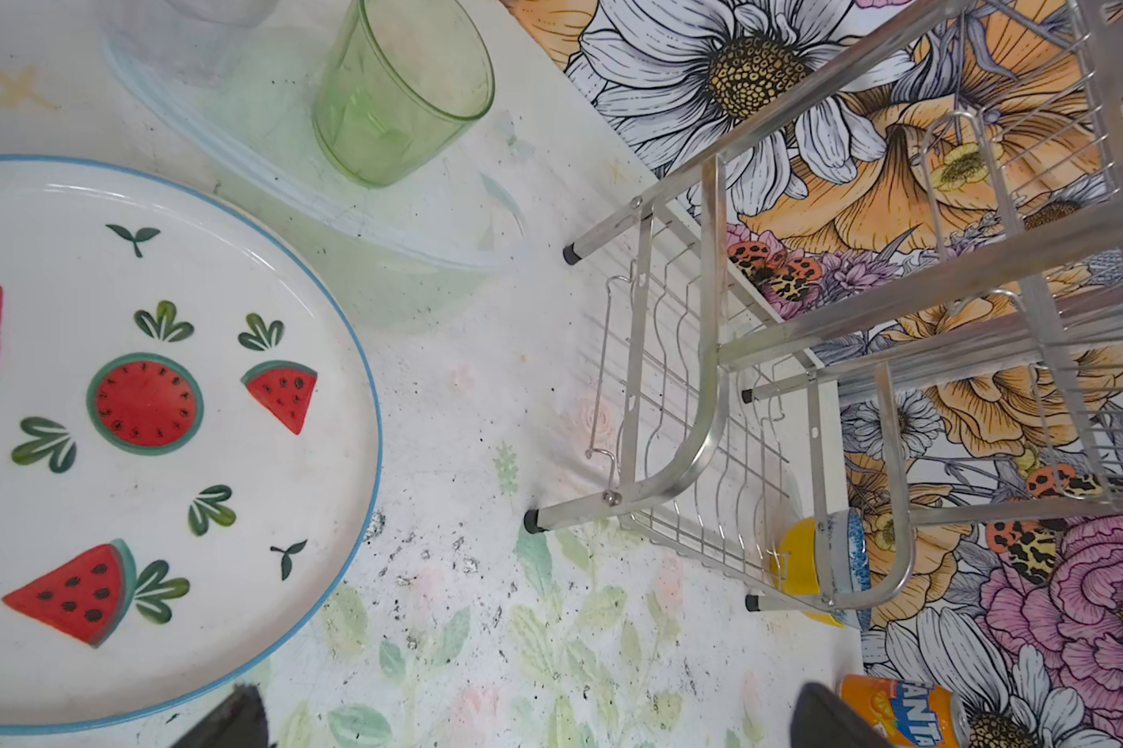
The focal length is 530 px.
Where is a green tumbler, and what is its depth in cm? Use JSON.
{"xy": [406, 88], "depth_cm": 26.6}
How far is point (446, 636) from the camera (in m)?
0.316
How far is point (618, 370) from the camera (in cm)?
48.8
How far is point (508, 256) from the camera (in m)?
0.423
